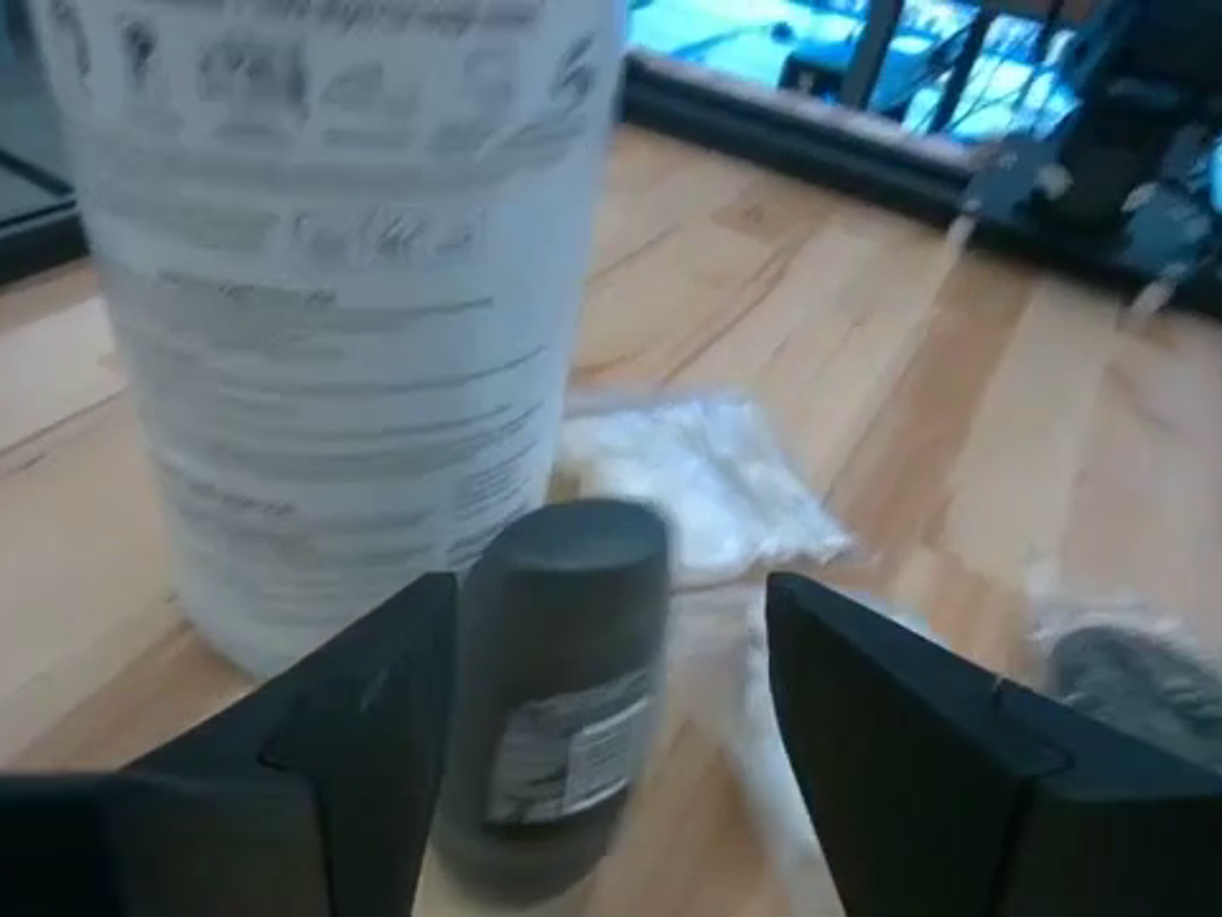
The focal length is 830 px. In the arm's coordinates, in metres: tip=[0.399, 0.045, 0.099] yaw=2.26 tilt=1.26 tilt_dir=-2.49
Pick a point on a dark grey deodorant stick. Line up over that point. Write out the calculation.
Dark grey deodorant stick: at (563, 597)
Where the gripper would land: (587, 760)
Error right in the image ≈ -0.008 m
Error up in the image ≈ 0.006 m
Image right, in the arm's axes = (cos(yaw), sin(yaw)) = (cos(2.26), sin(2.26)) = (-0.636, 0.772)
Image up, in the arm's axes = (-sin(yaw), cos(yaw)) = (-0.772, -0.636)
Move = error right × image right + error up × image up = -0.008 × (-0.636, 0.772) + 0.006 × (-0.772, -0.636) = (0.000, -0.010) m
Target = tip + move = (0.399, 0.045) + (0.000, -0.010) = (0.399, 0.035) m
Length of the move = √(0.000² + (-0.010)²) = 0.010 m
Lined up to begin with (within 0.02 m)? 0.010 < 0.02, so yes
